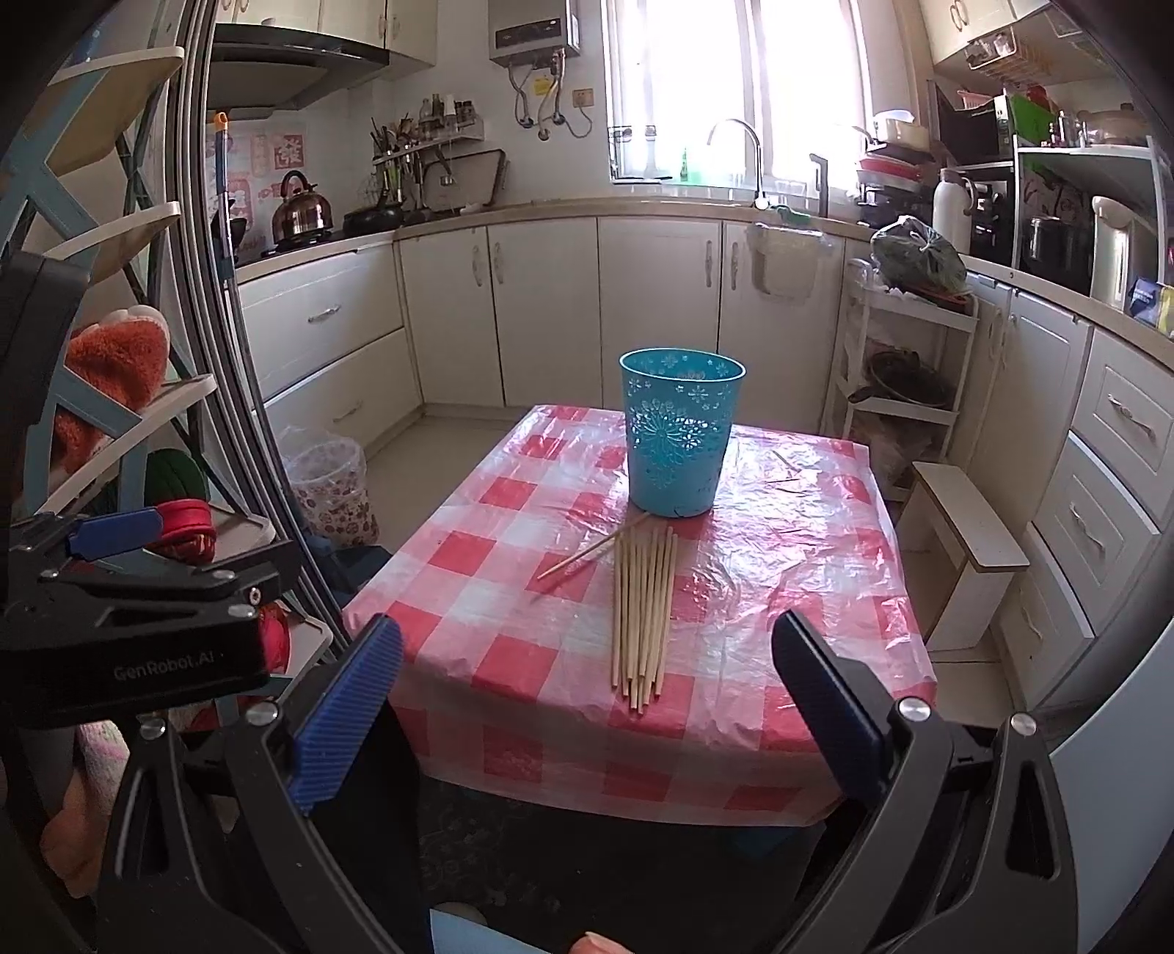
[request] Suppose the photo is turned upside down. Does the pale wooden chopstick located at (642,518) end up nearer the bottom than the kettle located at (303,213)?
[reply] no
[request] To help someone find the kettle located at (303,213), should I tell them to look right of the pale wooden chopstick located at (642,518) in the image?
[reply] no
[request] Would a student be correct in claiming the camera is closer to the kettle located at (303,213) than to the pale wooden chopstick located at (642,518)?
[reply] no
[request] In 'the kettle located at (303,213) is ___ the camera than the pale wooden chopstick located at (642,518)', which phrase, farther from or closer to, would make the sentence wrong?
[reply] closer to
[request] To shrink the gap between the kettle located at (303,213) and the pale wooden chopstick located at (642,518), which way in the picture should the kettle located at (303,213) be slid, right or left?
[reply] right
